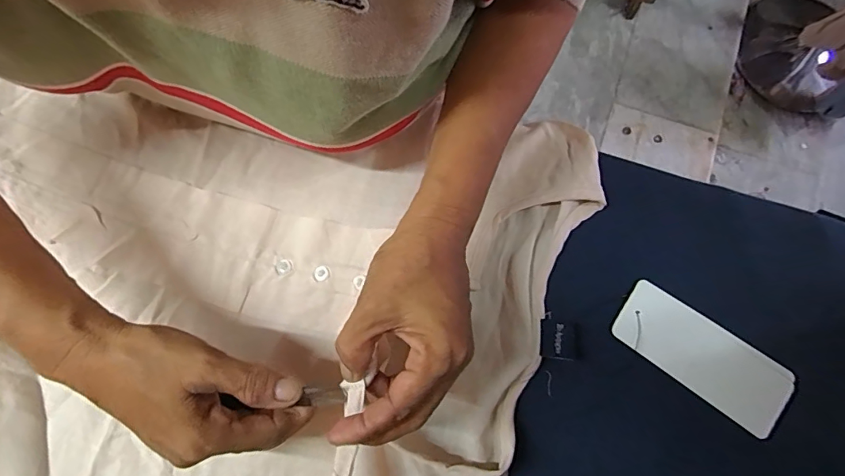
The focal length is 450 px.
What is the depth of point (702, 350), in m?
0.307
